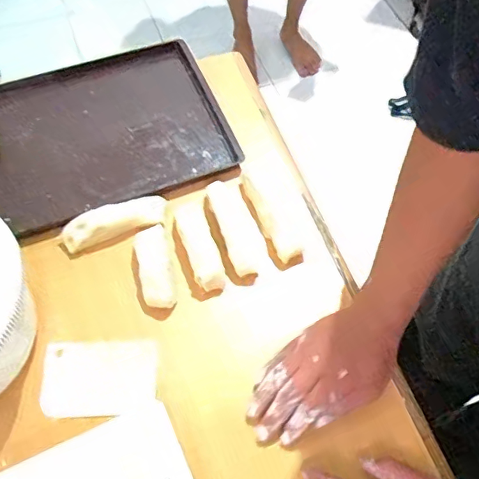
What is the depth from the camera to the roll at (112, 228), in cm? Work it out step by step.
Edges: (60, 240), (166, 201)
True span across the view ≈ 13.1 cm
Span in the image = √((166 - 60)² + (240 - 201)²) = 113 px
Focal length ≈ 500 px
Distance = focal length · true span / span in the image = 500 · 13.1 / 113 = 58.0 cm
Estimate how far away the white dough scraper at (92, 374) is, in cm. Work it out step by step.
Edges: (41, 381), (156, 378)
True span across the view ≈ 11.7 cm
Span in the image = √((156 - 41)² + (381 - 378)²) = 115 px
Distance = focal length · true span / span in the image = 500 · 11.7 / 115 = 50.9 cm
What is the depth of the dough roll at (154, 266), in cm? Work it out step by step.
Edges: (148, 228), (163, 308)
True span across the view ≈ 9.2 cm
Span in the image = √((163 - 148)² + (308 - 228)²) = 81 px
Distance = focal length · true span / span in the image = 500 · 9.2 / 81 = 56.8 cm
